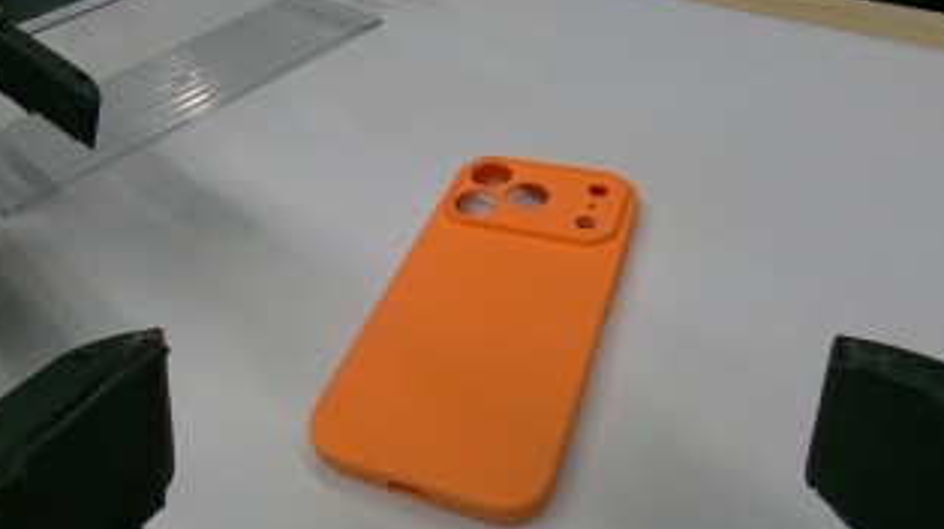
[request] Teleop here, how wide is the orange case at (443, 413) so I can set the jaws in cm? Roughly is fine. Say it as you would aloud.
[reply] Seven centimetres
